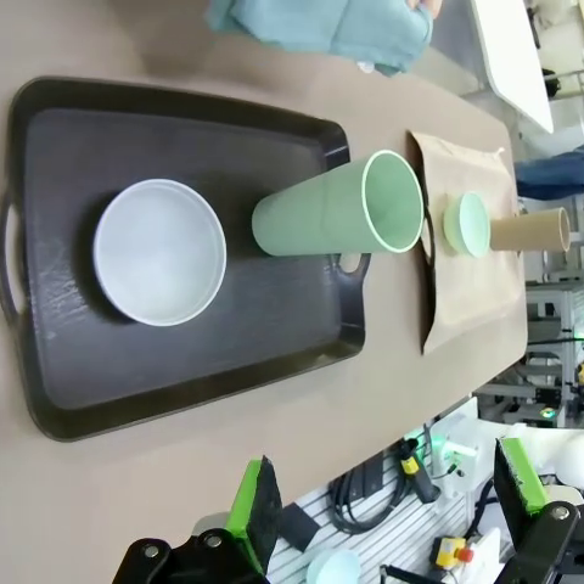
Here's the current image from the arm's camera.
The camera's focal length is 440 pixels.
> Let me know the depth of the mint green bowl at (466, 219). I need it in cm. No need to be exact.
The camera is 70 cm from the mint green bowl at (466, 219).
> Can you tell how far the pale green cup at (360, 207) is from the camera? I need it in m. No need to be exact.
It's 0.34 m away.
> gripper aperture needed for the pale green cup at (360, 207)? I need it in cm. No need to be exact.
My estimate is 7 cm.
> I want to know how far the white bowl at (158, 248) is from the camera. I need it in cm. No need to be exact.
About 36 cm from the camera.
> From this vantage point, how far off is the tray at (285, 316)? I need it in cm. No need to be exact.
That's 51 cm.
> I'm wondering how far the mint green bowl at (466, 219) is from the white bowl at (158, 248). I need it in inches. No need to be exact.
About 20 in, straight-line.
